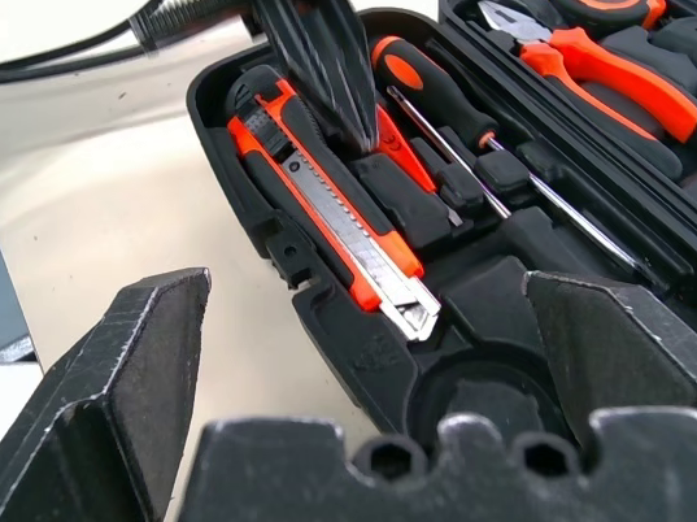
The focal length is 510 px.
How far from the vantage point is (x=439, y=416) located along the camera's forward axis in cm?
17.1

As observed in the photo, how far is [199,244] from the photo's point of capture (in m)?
0.231

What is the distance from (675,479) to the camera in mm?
46

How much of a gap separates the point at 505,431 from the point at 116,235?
182mm

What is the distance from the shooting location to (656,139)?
0.757ft

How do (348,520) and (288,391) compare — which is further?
(288,391)

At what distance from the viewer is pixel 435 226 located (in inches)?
8.37

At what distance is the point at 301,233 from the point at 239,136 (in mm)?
64

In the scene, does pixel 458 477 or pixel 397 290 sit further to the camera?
pixel 397 290

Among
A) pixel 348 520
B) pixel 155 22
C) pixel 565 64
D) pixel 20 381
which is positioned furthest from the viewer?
pixel 20 381

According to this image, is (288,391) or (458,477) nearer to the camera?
(458,477)

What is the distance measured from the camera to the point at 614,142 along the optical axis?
0.227 metres

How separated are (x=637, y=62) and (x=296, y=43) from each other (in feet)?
0.584

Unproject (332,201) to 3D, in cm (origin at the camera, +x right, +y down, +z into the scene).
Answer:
(-0.6, -2.4, 21.4)

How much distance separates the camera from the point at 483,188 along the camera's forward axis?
221mm

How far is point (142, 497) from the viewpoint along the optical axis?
6.5 cm

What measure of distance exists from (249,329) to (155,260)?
56 millimetres

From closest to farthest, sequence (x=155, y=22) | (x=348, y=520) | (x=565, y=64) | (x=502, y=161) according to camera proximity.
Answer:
1. (x=348, y=520)
2. (x=155, y=22)
3. (x=502, y=161)
4. (x=565, y=64)

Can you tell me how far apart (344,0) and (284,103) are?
0.060 metres

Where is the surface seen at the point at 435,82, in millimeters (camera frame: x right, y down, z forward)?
(43, -87, 255)

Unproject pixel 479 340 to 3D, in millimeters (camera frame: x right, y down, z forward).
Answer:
(46, 28, 184)

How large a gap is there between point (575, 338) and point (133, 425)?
6.9cm

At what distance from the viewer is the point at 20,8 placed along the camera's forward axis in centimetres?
33.4
